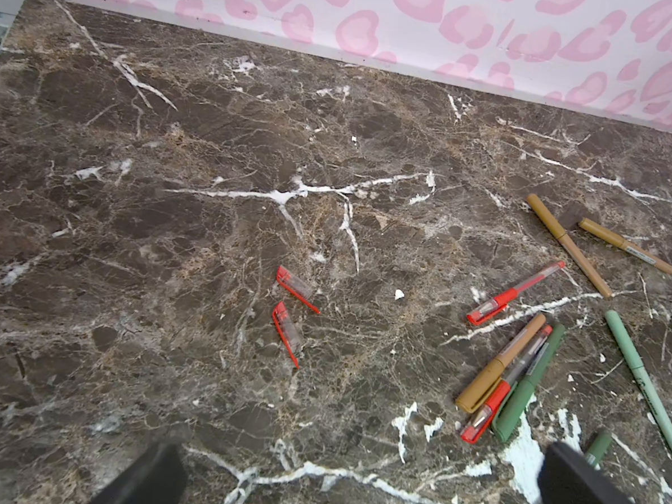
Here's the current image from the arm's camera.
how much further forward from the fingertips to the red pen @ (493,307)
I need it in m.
0.25 metres
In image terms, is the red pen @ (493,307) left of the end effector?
nope
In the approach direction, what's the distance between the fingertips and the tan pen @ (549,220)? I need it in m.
0.35 metres
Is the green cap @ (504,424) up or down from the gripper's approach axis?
down
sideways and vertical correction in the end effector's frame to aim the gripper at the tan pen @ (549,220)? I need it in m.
right: 0.23 metres, down: 0.09 metres
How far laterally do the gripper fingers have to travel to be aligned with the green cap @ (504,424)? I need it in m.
right: 0.13 metres
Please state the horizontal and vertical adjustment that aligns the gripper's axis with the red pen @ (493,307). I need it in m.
right: 0.14 metres, down: 0.13 metres
